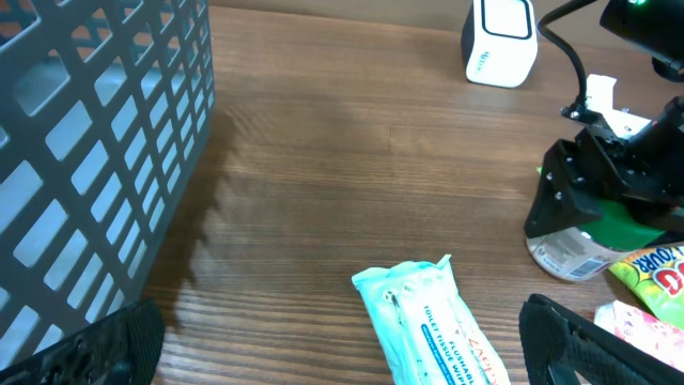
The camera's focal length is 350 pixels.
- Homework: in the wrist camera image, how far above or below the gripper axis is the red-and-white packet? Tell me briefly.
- Roughly 138 mm down.
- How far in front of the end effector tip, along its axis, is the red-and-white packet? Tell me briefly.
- Roughly 113 mm ahead of the tips.
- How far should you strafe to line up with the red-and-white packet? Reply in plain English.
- 235 mm to the right to line up with the red-and-white packet.
